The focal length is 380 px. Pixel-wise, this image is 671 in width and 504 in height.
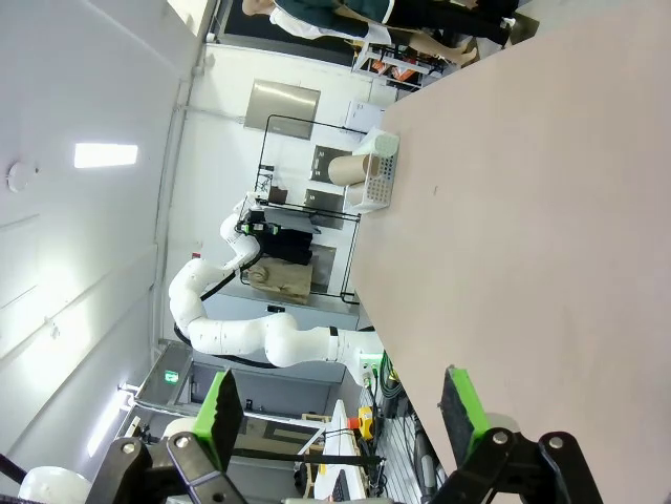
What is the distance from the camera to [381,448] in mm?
1086

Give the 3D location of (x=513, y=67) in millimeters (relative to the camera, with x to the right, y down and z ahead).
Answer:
(246, -278, 447)

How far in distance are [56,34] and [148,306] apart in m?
3.158

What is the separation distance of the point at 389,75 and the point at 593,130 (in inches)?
132.59

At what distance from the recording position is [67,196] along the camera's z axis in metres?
1.931

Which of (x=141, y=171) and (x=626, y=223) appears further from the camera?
(x=141, y=171)

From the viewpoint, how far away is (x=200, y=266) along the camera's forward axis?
1.443 meters

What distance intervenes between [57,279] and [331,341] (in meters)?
1.942

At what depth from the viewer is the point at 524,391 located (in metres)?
0.351

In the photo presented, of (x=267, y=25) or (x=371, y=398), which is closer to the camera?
(x=371, y=398)

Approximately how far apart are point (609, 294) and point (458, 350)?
0.875 ft

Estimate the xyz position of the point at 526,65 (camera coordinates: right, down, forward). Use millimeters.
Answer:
(251, -265, 415)

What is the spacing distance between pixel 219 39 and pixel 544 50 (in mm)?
4165

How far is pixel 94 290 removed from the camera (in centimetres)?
252.6

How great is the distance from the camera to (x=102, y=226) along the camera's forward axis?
2.504 meters

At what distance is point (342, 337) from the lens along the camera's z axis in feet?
3.847

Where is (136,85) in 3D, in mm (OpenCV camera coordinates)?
(-1558, -1393, 2439)

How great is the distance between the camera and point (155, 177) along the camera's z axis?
133.94 inches

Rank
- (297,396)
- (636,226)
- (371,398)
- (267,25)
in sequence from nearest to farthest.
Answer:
1. (636,226)
2. (371,398)
3. (267,25)
4. (297,396)

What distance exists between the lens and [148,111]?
283.1 cm

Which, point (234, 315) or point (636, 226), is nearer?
point (636, 226)

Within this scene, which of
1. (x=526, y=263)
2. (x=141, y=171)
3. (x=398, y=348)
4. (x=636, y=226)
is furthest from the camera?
(x=141, y=171)

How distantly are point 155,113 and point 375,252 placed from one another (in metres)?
2.953
